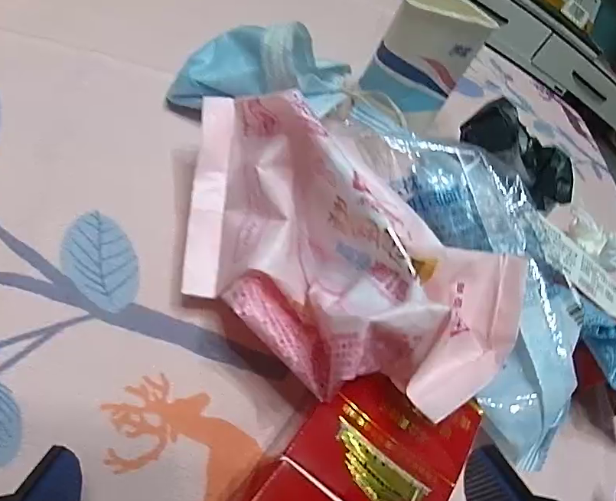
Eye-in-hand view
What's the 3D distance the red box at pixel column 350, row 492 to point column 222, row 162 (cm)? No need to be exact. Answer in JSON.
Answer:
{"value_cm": 12}
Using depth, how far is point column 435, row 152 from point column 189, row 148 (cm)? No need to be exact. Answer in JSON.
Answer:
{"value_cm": 11}
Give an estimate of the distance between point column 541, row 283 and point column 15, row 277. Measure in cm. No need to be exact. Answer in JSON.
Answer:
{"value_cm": 20}
